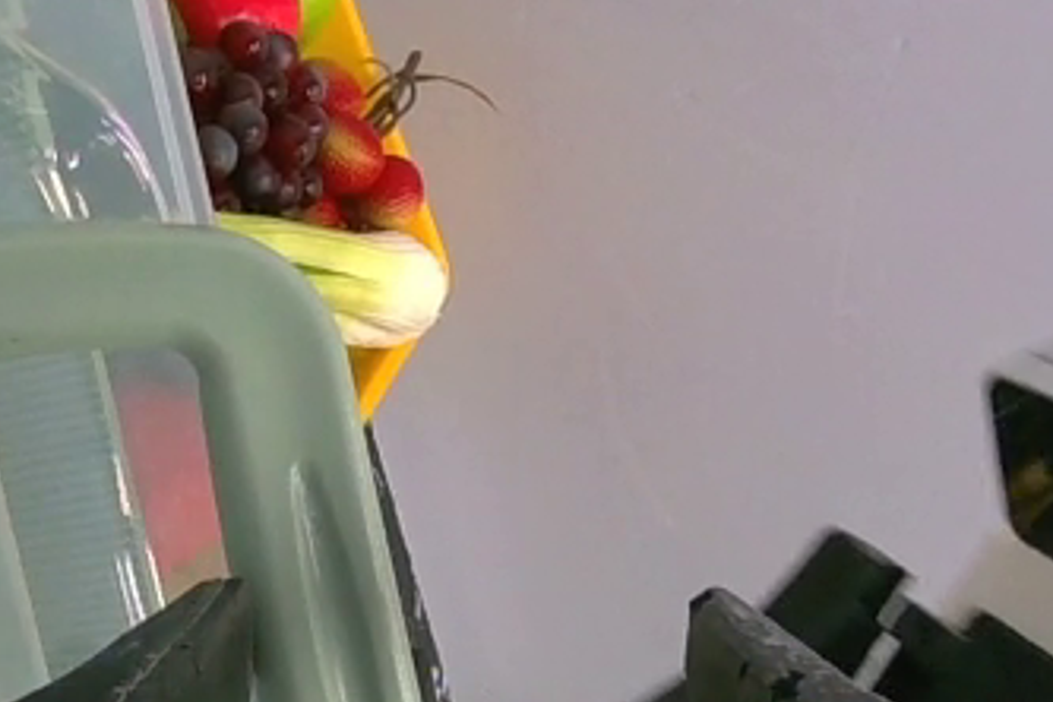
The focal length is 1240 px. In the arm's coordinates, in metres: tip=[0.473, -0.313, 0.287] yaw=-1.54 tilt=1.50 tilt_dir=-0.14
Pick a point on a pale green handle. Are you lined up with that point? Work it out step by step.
Pale green handle: at (320, 599)
Going straight down, the gripper lands at: (358, 627)
Gap right in the image ≈ -0.004 m
Gap up in the image ≈ 0.003 m
Image right, in the arm's axes = (cos(yaw), sin(yaw)) = (cos(-1.54), sin(-1.54)) = (0.031, -1.000)
Image up, in the arm's axes = (-sin(yaw), cos(yaw)) = (1.000, 0.031)
Move = gap right × image right + gap up × image up = -0.004 × (0.031, -1.000) + 0.003 × (1.000, 0.031) = (0.003, 0.004) m
Goal = tip + move = (0.473, -0.313) + (0.003, 0.004) = (0.476, -0.309) m
Length of the move = √(0.003² + 0.004²) = 0.005 m
Lined up (within 0.02 m)? 0.005 < 0.02, so yes
